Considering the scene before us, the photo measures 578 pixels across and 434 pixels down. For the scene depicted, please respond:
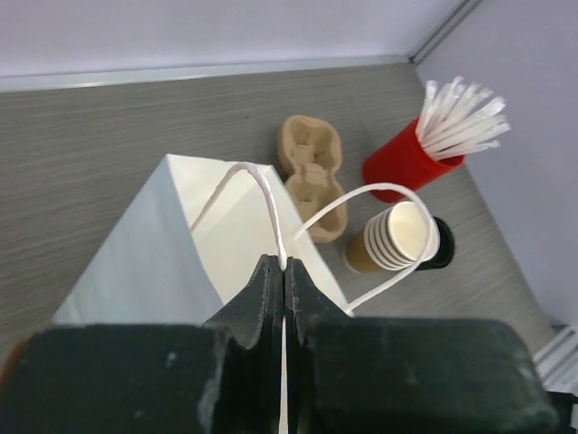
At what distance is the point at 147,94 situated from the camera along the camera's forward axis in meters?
0.571

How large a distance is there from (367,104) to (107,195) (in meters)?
0.547

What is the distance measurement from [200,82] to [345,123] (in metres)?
0.291

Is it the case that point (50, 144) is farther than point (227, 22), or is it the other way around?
point (227, 22)

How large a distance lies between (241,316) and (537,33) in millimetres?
862

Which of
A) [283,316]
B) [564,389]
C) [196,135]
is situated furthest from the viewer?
[564,389]

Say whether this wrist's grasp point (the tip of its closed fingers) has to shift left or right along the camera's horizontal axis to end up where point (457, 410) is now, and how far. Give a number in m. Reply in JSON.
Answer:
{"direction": "right", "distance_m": 0.017}

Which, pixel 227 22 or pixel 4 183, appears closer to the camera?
pixel 4 183

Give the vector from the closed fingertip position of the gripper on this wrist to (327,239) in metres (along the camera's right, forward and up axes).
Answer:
(0.060, 0.386, -0.012)

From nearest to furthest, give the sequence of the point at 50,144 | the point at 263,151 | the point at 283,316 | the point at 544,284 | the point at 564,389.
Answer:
the point at 283,316
the point at 50,144
the point at 263,151
the point at 564,389
the point at 544,284

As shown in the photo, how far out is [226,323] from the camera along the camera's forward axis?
0.078 metres

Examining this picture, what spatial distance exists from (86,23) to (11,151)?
0.664ft

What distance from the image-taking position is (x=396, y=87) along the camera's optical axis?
2.707 feet

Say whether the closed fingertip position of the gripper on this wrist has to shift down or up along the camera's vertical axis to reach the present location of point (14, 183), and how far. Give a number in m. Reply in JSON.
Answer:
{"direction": "up", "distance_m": 0.063}

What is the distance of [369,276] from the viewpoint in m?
0.617

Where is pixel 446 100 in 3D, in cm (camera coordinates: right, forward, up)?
(25.2, 56.5, 18.9)

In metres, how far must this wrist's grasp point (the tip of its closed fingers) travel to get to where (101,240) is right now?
0.407

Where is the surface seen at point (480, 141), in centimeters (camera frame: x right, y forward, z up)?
(31.0, 57.1, 12.5)

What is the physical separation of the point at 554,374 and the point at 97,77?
1.005m

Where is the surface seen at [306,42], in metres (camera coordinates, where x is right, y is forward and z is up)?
(0.034, 0.713, 0.355)

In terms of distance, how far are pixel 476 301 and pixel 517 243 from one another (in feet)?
0.724

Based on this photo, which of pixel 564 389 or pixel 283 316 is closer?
pixel 283 316

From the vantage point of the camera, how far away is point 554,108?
2.254ft

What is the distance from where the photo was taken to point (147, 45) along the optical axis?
22.18 inches

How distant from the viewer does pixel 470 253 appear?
0.732 meters

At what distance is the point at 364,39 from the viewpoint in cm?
77.5

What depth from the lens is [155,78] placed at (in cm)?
58.9
